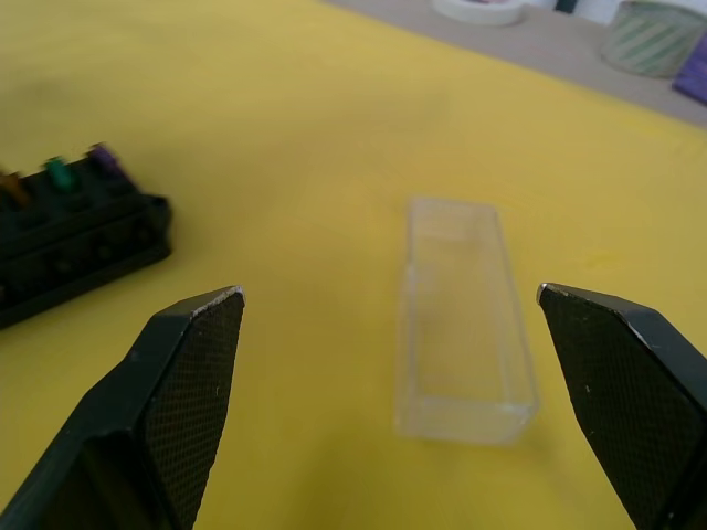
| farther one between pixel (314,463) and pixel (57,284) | pixel (57,284) |
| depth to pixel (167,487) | 6.1 cm |
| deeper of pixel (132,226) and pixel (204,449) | pixel (132,226) |
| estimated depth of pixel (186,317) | 7.4 cm |
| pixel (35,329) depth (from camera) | 14.5 cm |
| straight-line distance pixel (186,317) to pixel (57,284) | 9.7 cm |
